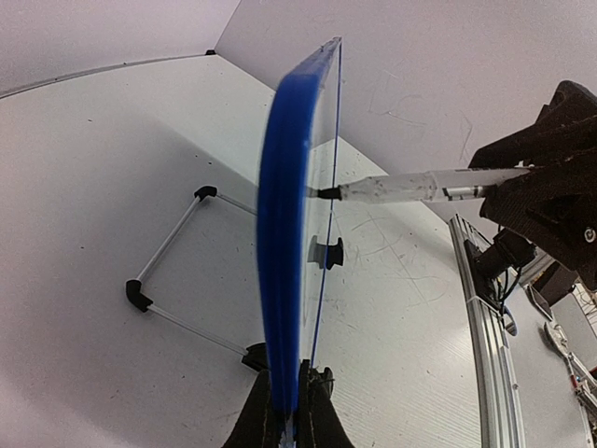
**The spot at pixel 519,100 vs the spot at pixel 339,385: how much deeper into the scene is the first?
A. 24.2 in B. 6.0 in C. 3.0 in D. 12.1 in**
D.

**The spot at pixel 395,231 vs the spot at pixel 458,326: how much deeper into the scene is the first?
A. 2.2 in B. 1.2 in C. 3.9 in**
C.

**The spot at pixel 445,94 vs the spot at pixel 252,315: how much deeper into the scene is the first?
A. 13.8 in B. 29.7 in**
A.

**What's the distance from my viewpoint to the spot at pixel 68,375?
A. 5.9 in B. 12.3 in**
A.

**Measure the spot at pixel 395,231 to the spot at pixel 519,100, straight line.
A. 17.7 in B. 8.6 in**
A.

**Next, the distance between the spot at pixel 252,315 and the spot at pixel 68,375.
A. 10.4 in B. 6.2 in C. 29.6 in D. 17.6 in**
B.

